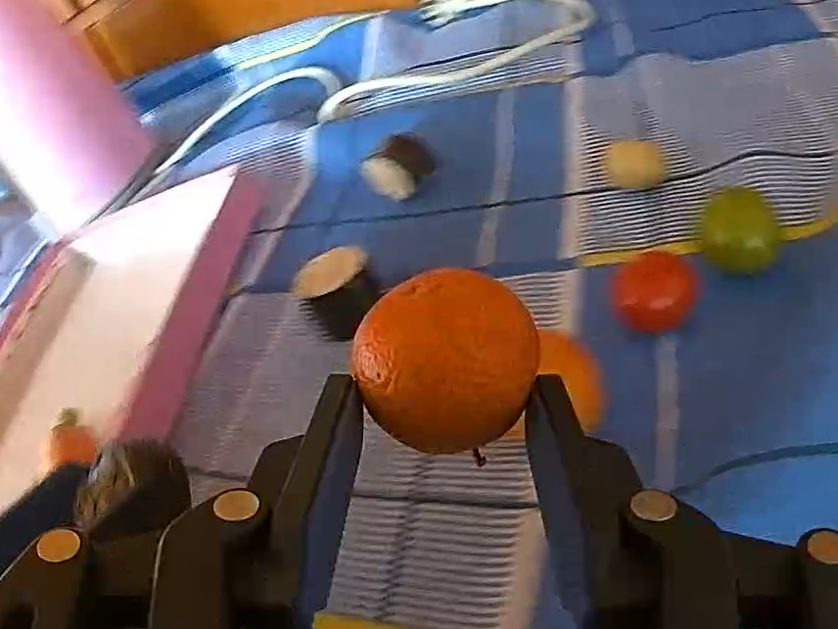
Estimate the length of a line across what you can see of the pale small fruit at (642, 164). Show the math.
Real size ≈ 2.9 cm
Edge pixels: (603, 164), (667, 164)
Apparent size = 667 - 603 = 64 px
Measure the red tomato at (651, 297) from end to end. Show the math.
Real size ≈ 2.9 cm
Edge pixels: (640, 332), (667, 252)
Apparent size = sqrt((667 - 640)^2 + (332 - 252)^2) = 84 px
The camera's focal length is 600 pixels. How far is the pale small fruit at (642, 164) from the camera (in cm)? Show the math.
Depth = focal length * real size / apparent size = 600 * 2.9 / 64 = 27.2 cm
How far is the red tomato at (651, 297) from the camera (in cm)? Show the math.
Depth = focal length * real size / apparent size = 600 * 2.9 / 84 = 20.7 cm
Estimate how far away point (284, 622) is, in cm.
6.1
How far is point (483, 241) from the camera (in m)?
0.276
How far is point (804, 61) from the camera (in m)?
0.288
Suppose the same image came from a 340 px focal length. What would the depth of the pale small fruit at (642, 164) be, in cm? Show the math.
Depth = focal length * real size / apparent size = 340 * 2.9 / 64 = 15.4 cm
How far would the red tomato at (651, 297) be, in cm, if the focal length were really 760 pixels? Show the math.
Depth = focal length * real size / apparent size = 760 * 2.9 / 84 = 26.2 cm
